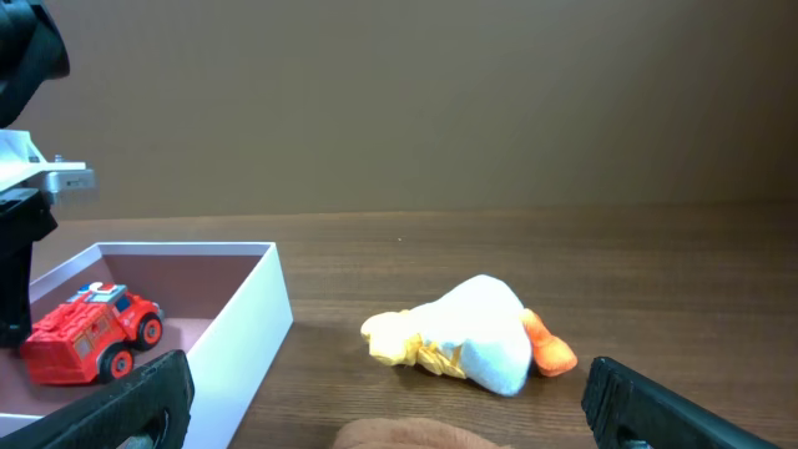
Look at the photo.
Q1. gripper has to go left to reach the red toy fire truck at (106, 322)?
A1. yes

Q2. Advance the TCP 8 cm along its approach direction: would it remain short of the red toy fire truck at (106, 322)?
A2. yes

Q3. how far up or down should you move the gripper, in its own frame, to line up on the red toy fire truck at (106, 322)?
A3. down: 14.3 cm

